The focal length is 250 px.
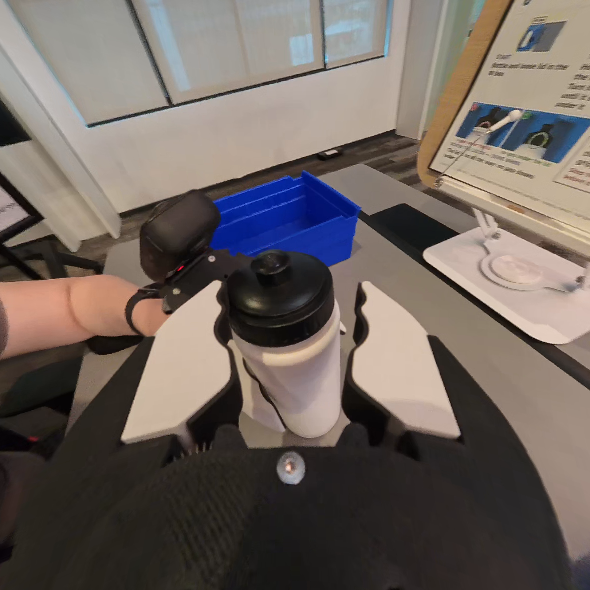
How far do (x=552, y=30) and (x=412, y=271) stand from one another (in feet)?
0.94

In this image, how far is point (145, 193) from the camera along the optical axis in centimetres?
248.9

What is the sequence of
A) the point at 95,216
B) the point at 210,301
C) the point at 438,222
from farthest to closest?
1. the point at 95,216
2. the point at 438,222
3. the point at 210,301

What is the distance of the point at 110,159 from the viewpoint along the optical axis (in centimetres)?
222.6

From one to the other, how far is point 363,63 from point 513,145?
10.516ft

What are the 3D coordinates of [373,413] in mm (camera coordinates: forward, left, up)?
(67, -21, -32)

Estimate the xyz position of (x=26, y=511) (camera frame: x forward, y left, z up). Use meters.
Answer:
(0.315, 0.342, -0.275)

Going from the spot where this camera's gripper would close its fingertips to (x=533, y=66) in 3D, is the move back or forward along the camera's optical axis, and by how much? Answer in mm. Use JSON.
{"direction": "forward", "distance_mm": 107}

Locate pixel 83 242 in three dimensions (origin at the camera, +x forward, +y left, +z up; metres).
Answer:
(2.308, 1.970, 0.486)

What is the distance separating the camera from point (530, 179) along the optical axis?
26.2cm

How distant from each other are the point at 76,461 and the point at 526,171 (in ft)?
1.31

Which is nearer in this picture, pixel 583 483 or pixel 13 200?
pixel 583 483

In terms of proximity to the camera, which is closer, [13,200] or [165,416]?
[165,416]

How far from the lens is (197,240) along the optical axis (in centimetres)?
14.5

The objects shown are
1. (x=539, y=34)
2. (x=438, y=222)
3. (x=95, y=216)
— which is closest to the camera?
(x=539, y=34)

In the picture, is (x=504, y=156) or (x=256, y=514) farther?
(x=504, y=156)

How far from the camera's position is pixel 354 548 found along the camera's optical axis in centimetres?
4.0

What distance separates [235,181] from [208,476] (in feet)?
10.22

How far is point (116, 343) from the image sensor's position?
39.6 cm

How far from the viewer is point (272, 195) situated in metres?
0.53

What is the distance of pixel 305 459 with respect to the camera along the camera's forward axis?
5.2cm

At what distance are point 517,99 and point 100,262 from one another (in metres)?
2.54

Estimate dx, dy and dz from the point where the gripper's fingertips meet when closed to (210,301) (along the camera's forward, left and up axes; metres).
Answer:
(-0.037, 0.036, -0.009)

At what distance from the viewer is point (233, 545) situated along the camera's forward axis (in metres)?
0.04

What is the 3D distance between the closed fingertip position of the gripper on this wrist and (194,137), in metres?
2.85

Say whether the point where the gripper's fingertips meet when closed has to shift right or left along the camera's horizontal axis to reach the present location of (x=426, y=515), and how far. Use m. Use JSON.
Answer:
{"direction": "right", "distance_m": 0.025}

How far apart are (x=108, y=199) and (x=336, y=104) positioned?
2545mm
